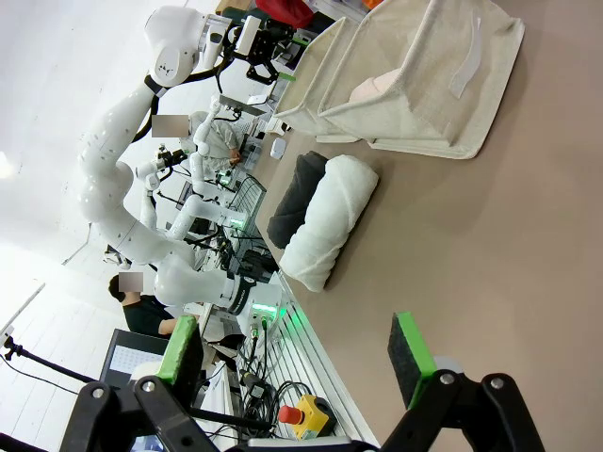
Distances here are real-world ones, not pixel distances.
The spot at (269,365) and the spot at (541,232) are 88 cm apart.
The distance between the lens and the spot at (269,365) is 97 cm.
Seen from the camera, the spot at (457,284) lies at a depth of 31 cm.
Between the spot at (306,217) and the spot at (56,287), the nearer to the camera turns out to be the spot at (306,217).
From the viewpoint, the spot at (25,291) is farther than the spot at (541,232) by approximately 336 cm.
